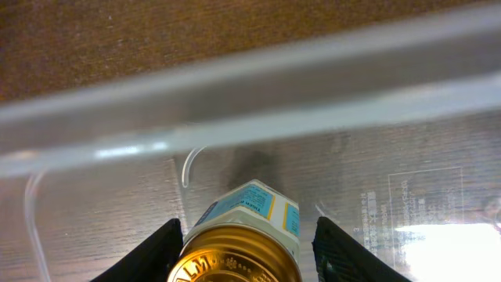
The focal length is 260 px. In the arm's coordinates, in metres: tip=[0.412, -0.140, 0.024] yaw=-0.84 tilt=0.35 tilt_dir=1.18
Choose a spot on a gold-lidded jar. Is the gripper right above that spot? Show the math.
Gold-lidded jar: pixel (232, 253)
Going straight down, the gripper lands at: (249, 231)
Gap right in the image ≈ 0.000 m
Gap up in the image ≈ 0.008 m, ignoring height (the point only appears below the landing spot because of the viewpoint)
Image right, in the arm's axes = (cos(yaw), sin(yaw)) = (cos(-0.84), sin(-0.84)) = (0.667, -0.745)
Image up, in the arm's axes = (-sin(yaw), cos(yaw)) = (0.745, 0.667)
Move = gap right × image right + gap up × image up = 0.000 × (0.667, -0.745) + 0.008 × (0.745, 0.667) = (0.006, 0.005) m
Goal = tip + move = (0.412, -0.140) + (0.006, 0.005) = (0.418, -0.135) m
Length of the move = √(0.006² + 0.005²) = 0.008 m
Lined up (within 0.02 m)? 0.008 < 0.02, so yes
